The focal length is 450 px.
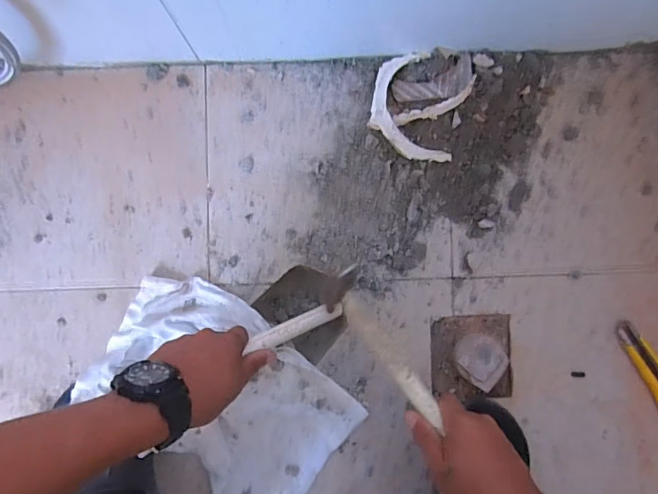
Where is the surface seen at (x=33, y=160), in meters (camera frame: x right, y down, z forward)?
(-0.352, -0.103, 0.561)

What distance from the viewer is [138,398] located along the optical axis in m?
0.36

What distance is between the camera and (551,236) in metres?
0.56

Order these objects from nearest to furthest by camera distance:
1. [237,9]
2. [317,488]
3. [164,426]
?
1. [164,426]
2. [237,9]
3. [317,488]

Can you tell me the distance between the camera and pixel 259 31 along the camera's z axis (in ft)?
1.62

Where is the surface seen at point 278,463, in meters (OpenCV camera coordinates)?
(-0.059, 0.259, 0.541)

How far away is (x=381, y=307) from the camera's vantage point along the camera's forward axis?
1.817 ft

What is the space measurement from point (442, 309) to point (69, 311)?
451mm

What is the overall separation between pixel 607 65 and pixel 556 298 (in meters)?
0.32

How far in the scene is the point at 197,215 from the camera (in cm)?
55.8

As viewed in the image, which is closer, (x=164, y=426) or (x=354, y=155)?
(x=164, y=426)

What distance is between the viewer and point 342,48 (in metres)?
0.57

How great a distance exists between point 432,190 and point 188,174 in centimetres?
30.2

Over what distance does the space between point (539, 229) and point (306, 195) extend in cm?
30.3

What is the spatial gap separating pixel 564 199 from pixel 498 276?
0.14m

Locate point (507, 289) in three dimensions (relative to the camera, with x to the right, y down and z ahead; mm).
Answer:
(229, 54, 559)

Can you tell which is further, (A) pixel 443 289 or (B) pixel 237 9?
(A) pixel 443 289

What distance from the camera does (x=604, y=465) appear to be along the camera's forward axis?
546 millimetres

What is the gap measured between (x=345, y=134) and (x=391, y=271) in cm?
18.0

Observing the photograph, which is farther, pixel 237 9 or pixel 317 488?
pixel 317 488

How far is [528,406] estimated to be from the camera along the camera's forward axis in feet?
1.80

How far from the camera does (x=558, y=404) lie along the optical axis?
0.55 meters

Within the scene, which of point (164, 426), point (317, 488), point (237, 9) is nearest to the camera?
point (164, 426)
